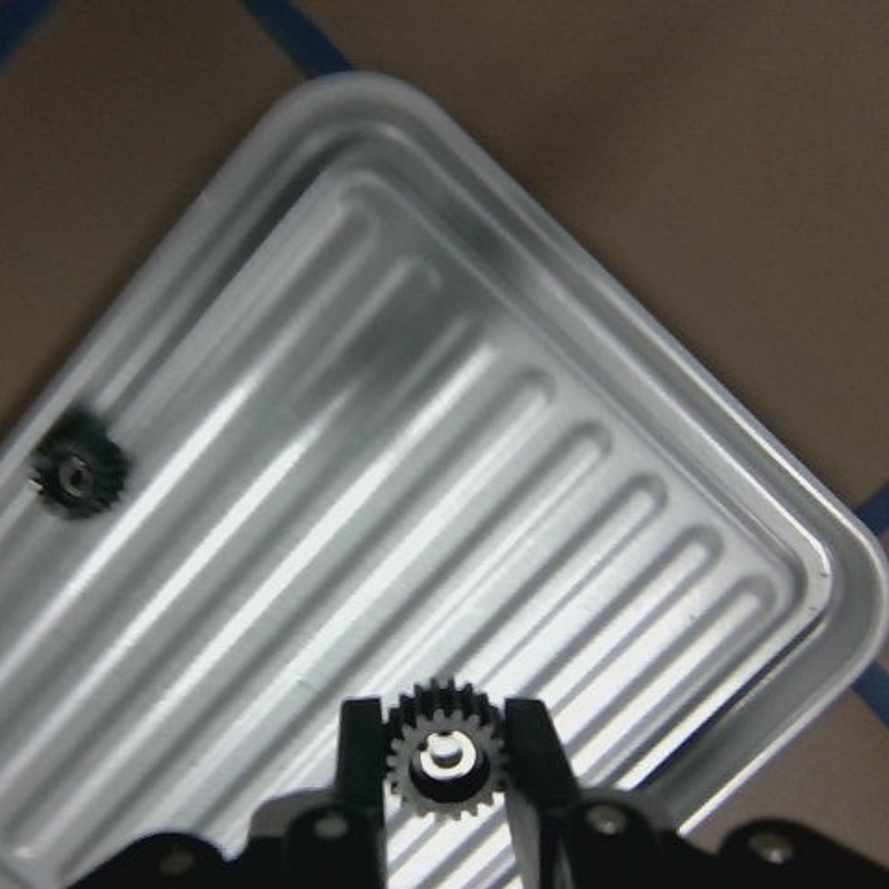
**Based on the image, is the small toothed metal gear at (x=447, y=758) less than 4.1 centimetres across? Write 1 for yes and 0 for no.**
1

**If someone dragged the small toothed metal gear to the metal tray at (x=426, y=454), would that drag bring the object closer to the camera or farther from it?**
farther

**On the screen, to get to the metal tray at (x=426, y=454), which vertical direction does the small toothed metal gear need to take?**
up

